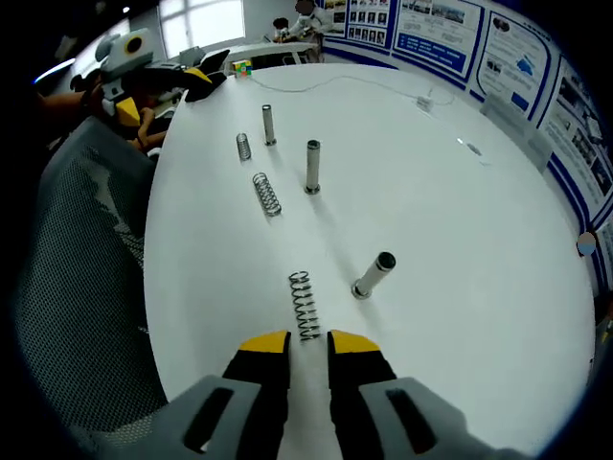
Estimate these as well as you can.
(1) What's the distance to the surface at 186,267 from the camera position?
Solution: Approximately 0.161 m.
(2) Looking at this photo, what's the depth of the surface at 475,205?
Solution: 0.212 m or so.
(3) Find the depth of the surface at 176,152.
Solution: Depth: 0.257 m.
(4) Tell me if the surface at 179,240 is beyond 0.14 m from the camera. Answer yes or no.
Solution: Yes
